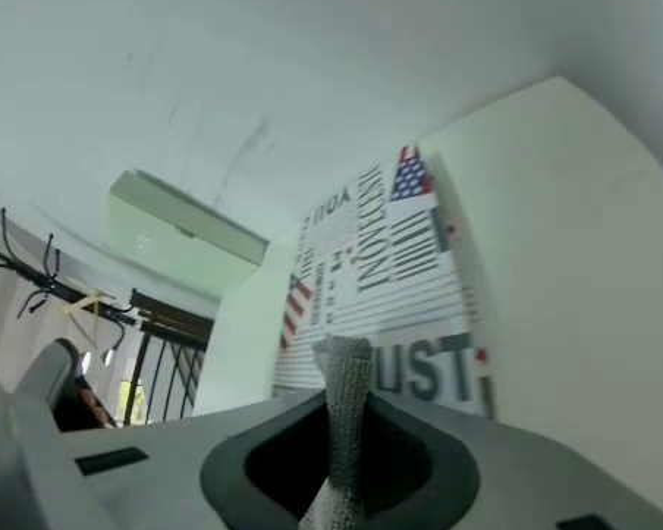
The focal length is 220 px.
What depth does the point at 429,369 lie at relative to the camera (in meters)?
0.10

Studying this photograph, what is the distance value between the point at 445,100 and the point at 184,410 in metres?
3.97

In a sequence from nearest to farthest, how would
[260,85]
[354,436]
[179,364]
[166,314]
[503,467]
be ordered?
[503,467], [354,436], [260,85], [166,314], [179,364]

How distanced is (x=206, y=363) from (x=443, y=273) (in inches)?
25.09

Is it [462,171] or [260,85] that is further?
[260,85]

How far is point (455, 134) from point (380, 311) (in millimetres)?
211

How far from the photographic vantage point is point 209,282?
55.6 centimetres

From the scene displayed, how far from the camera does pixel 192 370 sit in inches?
111.21

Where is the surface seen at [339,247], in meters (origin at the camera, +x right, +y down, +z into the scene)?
(0.007, -0.016, 0.202)

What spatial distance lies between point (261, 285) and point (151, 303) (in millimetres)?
2125

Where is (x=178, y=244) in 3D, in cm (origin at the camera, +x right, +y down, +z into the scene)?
(-31.7, -4.7, 41.6)

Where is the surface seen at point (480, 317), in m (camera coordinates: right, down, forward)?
(0.094, 0.032, 0.120)

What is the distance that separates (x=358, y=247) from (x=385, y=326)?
2.95 inches

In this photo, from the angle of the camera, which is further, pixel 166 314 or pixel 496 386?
pixel 166 314

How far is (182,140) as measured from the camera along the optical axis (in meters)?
0.28

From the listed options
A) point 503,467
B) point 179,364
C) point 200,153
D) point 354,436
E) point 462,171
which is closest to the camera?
point 503,467

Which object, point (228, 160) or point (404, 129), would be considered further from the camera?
point (228, 160)

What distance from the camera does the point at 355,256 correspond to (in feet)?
0.59

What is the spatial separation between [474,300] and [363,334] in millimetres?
77

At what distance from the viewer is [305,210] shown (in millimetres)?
391

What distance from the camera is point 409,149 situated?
0.616 ft

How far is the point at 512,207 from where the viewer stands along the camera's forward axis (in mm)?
130

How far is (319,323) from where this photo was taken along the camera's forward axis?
0.18 meters
